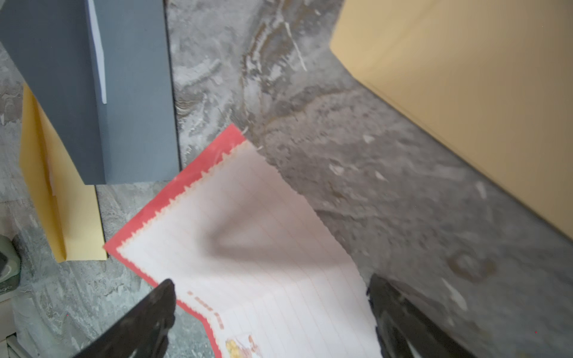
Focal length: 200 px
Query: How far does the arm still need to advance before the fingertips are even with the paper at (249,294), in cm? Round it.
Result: Close to 2 cm.
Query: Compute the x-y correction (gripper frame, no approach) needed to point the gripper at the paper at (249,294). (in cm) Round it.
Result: It's 2 cm left and 4 cm down.
